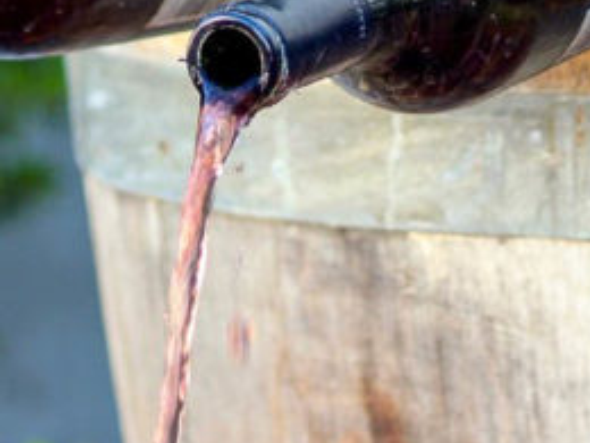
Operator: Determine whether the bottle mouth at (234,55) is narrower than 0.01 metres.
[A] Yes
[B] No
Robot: B
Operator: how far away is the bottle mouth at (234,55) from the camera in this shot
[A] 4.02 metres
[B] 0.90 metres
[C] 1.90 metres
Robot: B
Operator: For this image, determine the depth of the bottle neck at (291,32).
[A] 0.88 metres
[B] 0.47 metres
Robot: A
